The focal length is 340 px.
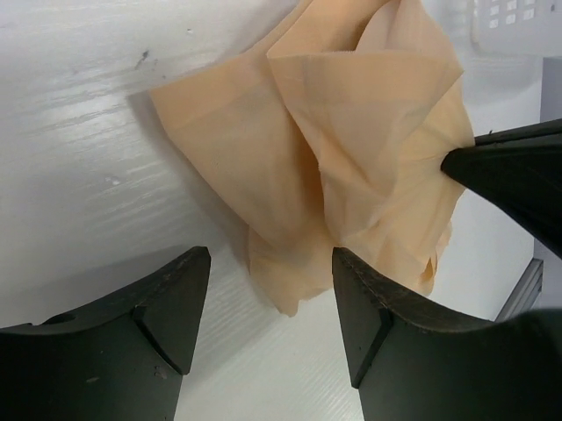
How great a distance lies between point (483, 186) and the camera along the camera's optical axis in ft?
0.489

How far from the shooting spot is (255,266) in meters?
0.171

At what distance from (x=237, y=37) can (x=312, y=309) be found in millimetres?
154

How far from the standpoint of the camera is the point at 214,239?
6.20 inches

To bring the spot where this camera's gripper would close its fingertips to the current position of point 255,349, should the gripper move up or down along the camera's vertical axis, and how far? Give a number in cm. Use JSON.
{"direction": "down", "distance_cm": 5.6}

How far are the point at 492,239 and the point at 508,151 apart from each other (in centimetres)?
35.2

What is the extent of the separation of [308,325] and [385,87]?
148mm

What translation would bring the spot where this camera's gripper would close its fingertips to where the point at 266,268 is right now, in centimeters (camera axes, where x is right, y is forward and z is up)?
(-0.3, 2.2, -1.0)

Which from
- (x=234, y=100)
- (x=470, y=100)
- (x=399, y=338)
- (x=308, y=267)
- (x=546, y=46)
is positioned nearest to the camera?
(x=399, y=338)

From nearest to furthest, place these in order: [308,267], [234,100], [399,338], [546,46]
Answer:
[399,338] → [234,100] → [308,267] → [546,46]

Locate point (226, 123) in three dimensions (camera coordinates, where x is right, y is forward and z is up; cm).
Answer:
(-2.3, 13.7, 3.7)

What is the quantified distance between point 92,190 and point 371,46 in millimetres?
123

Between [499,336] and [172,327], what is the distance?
0.283ft

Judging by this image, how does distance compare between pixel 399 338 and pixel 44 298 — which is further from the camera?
pixel 44 298

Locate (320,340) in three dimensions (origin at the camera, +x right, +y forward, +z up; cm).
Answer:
(2.4, 22.2, -8.1)

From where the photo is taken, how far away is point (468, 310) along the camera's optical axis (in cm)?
41.0

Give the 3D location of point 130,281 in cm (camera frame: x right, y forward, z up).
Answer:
(-6.0, 13.4, -2.6)

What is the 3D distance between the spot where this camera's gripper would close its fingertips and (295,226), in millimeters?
18

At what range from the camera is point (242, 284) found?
0.565 ft

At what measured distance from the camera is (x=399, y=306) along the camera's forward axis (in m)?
0.081

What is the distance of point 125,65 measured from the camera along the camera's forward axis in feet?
0.400

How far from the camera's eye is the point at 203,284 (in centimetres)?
13.8

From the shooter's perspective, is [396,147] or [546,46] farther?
[546,46]

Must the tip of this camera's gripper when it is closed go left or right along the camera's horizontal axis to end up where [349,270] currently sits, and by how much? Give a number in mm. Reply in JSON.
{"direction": "right", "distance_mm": 28}

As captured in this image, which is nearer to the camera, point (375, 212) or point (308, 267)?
point (375, 212)

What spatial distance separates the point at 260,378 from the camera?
7.46 inches

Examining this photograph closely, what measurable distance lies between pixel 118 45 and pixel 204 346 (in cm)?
13.1
